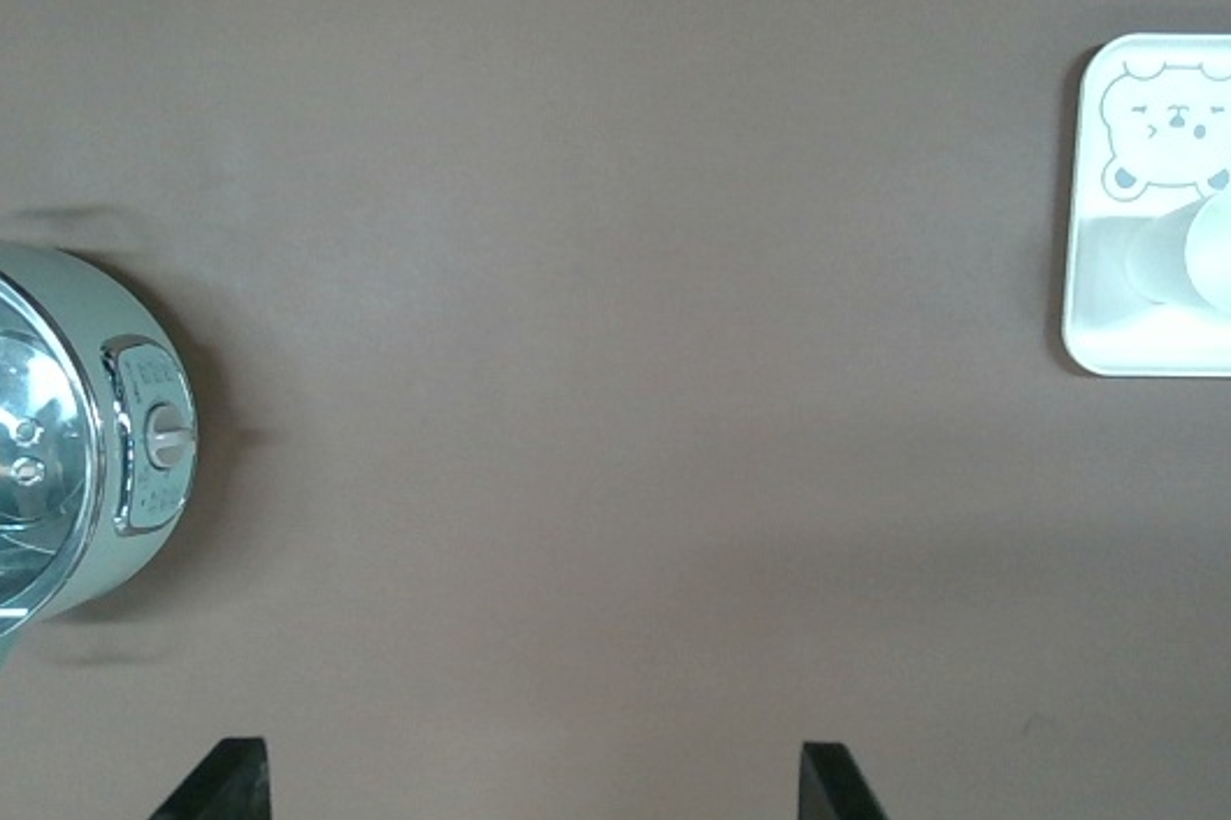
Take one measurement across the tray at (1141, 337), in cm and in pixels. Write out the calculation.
Physical span: about 22.1 cm
Edge pixels: (1192, 376), (1196, 36)
Span in pixels = sqrt((1196 - 1192)^2 + (376 - 36)^2) = 340 px
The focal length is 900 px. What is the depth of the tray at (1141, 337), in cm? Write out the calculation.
Distance = focal length * physical span / span in pixels = 900 * 22.1 / 340 = 58.5 cm
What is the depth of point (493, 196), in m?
0.610
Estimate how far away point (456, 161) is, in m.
0.608
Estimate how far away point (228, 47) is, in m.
0.601
